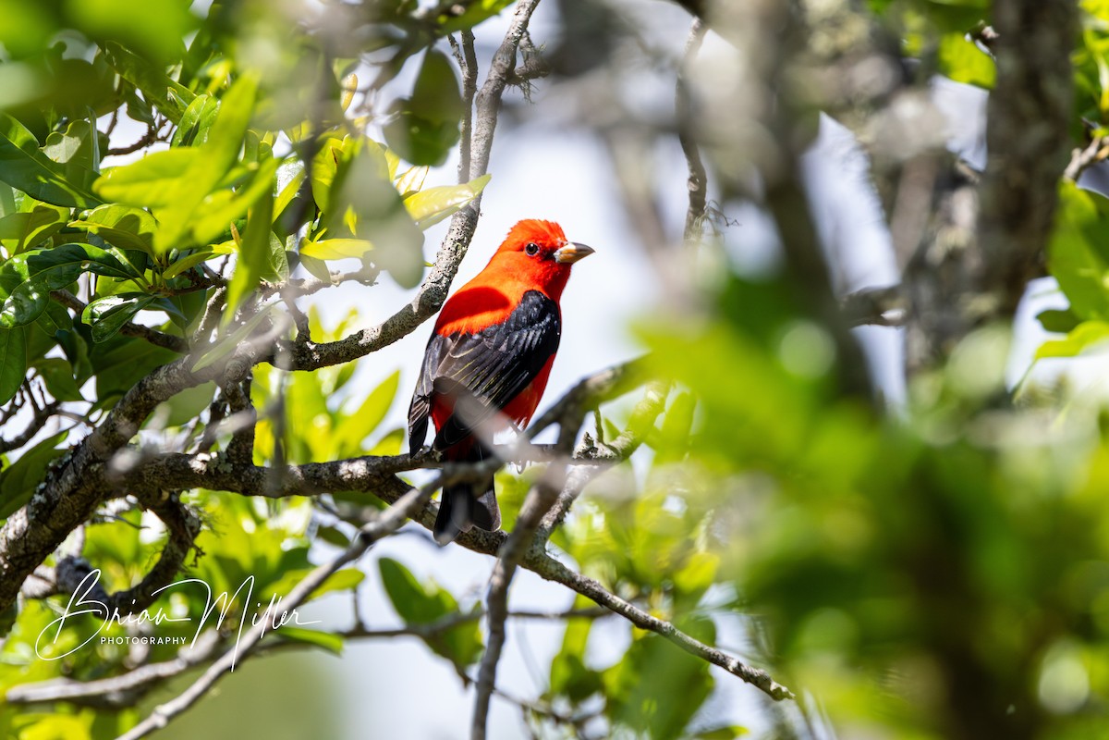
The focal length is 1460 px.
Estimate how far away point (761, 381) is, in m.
0.507
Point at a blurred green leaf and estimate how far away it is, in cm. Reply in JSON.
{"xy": [251, 253], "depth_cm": 62.2}
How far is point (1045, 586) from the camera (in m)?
0.511
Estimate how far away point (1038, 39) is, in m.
0.566
